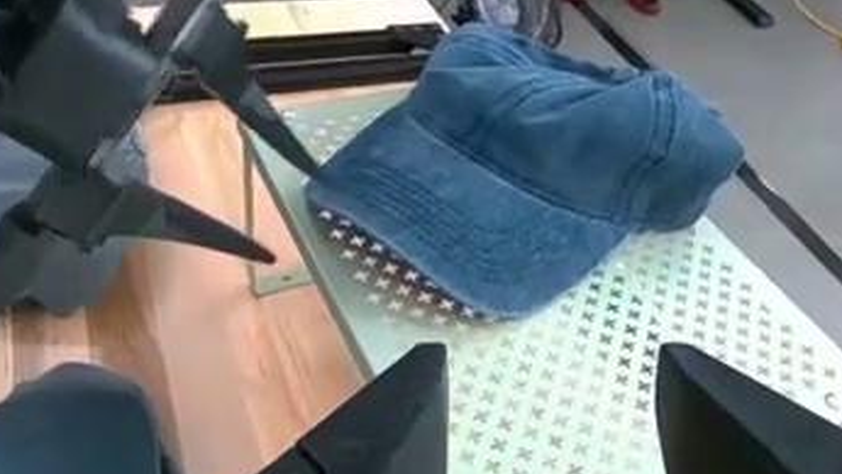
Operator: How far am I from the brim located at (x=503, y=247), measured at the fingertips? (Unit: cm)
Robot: 28.8 centimeters
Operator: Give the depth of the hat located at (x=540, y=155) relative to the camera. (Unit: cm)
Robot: 41.3 centimeters
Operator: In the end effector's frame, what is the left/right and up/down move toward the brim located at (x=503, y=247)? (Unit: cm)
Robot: left by 0.3 centimeters, then down by 8.8 centimeters
